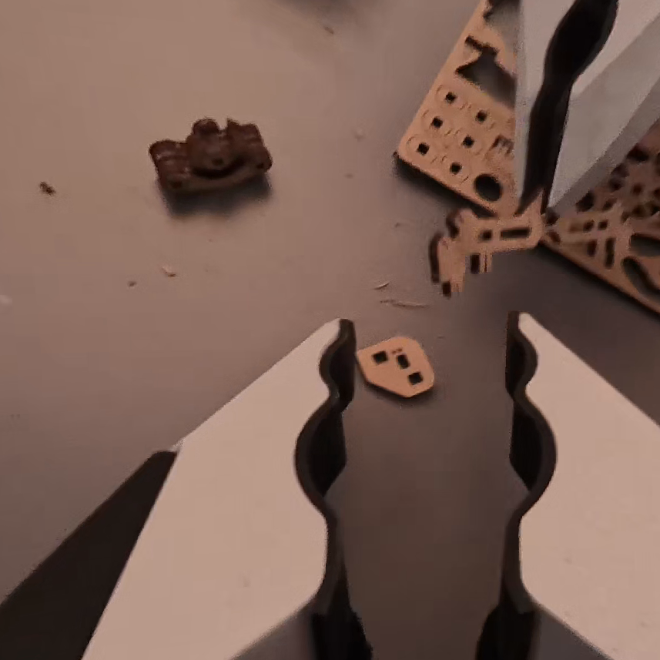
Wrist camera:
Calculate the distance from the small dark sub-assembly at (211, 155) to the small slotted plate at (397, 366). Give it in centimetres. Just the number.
7.7

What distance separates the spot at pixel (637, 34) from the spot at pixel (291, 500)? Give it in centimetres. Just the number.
12.4

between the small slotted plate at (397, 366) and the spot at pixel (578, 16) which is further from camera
small slotted plate at (397, 366)

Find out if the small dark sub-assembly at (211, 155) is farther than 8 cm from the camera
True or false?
true

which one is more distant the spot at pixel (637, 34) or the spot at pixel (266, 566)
spot at pixel (637, 34)

